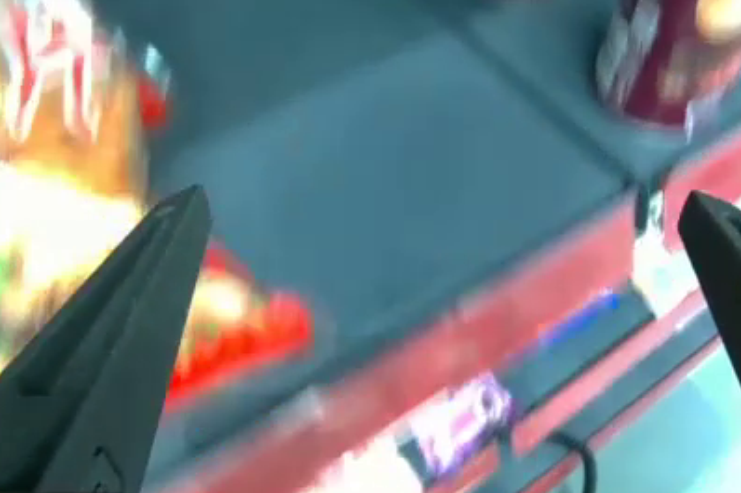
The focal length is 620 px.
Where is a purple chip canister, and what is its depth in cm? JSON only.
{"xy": [460, 421], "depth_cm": 62.3}
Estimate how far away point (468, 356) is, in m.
0.267
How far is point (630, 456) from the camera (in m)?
1.105
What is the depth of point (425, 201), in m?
0.285
